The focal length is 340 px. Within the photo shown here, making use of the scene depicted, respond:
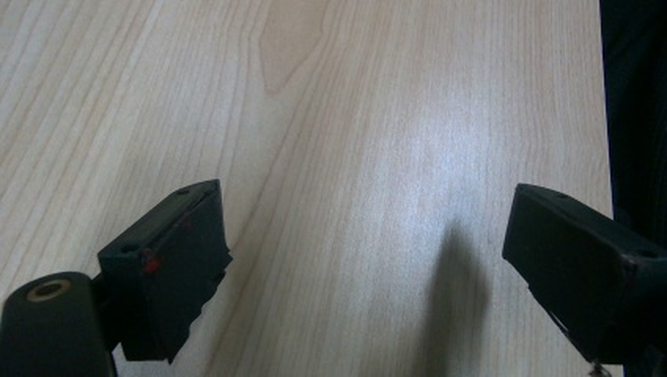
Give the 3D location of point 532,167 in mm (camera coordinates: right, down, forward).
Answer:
(72, -8, 123)

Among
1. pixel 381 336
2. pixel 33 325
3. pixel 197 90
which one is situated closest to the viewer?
pixel 33 325

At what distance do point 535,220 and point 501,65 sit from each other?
0.08 meters

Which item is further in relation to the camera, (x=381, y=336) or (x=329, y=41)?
(x=329, y=41)

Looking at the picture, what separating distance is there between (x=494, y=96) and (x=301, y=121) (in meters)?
0.07

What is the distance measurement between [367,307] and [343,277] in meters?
0.01

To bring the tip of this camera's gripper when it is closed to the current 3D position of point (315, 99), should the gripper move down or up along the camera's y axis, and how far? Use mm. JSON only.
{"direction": "up", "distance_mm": 40}

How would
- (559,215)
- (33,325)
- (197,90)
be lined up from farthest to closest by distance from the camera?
1. (197,90)
2. (559,215)
3. (33,325)

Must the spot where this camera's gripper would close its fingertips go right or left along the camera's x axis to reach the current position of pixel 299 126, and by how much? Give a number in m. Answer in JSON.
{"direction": "left", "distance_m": 0.022}

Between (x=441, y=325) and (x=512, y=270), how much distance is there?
3.0 centimetres

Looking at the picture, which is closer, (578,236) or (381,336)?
(578,236)

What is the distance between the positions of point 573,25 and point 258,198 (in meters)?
0.15

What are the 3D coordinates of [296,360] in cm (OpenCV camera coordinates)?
(-1.1, 4.9, 9.8)

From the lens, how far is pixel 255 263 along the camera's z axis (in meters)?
0.11

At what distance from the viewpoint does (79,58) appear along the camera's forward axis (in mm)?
125

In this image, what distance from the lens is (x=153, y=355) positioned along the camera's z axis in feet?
0.21

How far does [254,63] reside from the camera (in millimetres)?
129

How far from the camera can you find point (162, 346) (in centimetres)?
6.3

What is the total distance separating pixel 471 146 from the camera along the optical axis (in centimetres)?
12.3

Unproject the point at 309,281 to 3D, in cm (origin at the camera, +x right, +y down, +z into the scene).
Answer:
(-0.8, 2.9, 10.5)

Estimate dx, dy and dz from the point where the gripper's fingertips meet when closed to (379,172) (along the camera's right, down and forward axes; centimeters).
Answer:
(0.6, -1.3, 0.4)

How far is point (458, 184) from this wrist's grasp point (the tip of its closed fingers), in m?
0.04

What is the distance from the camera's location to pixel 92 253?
103 mm

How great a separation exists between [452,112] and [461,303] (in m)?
0.07

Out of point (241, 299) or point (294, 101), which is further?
point (294, 101)

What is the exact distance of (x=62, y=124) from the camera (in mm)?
116

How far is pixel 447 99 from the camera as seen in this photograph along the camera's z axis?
0.13 meters
